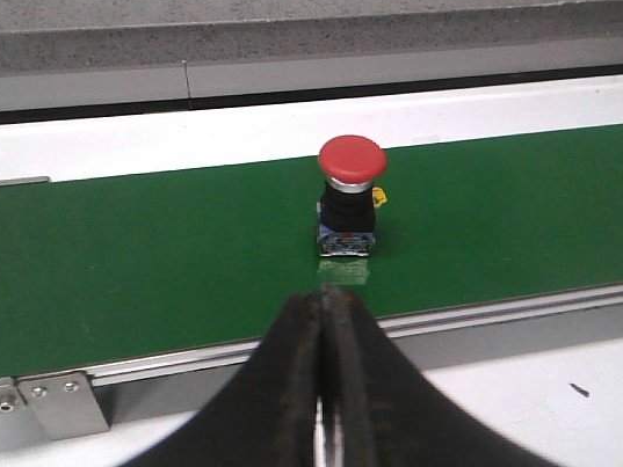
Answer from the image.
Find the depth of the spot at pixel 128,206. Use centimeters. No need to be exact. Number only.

39

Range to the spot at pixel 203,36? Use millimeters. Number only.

511

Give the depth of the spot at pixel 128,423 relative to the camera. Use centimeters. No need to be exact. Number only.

36

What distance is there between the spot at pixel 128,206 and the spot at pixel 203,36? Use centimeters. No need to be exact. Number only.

21

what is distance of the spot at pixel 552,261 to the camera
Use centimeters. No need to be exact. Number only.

36

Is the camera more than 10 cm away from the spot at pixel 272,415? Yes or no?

No.

